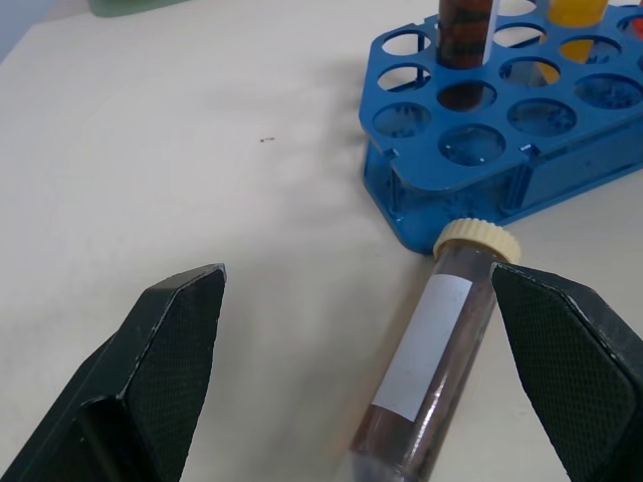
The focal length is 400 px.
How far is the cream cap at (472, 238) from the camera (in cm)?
15.4
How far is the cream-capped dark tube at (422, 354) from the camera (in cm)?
13.2
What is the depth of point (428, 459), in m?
0.12
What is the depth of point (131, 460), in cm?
6.0
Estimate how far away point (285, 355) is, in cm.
16.9
